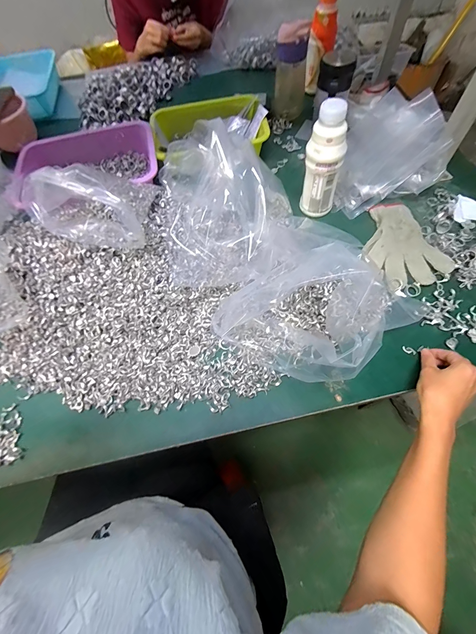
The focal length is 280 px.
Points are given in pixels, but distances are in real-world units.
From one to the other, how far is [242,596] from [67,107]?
1.221m

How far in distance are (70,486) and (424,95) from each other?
92.5 centimetres

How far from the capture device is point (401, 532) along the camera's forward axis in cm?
29.8

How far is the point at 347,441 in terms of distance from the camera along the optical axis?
100.3 centimetres

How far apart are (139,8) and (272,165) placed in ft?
2.658

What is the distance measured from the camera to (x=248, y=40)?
2.718 ft

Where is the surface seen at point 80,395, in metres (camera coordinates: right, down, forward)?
(-0.247, 0.123, 0.434)

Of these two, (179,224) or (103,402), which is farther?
(179,224)

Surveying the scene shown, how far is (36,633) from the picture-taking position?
164mm

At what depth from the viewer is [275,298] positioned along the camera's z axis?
0.470m

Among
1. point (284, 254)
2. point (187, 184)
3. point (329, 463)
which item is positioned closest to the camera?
point (284, 254)

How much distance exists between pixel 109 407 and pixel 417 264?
0.570 meters

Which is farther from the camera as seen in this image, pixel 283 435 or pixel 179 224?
pixel 283 435

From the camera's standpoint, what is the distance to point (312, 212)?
56.3 centimetres

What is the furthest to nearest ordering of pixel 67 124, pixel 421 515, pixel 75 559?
pixel 67 124 → pixel 421 515 → pixel 75 559

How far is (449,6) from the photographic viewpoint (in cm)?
153.7

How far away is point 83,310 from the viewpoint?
0.467 metres

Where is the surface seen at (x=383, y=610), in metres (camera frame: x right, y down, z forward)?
(0.127, 0.257, 0.243)

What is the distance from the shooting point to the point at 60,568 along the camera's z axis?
0.648 ft

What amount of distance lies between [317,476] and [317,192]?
36.79 inches

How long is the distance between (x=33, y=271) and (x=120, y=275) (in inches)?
6.22

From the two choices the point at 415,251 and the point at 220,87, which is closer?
the point at 415,251

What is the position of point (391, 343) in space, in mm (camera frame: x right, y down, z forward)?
(242, 41, 438)
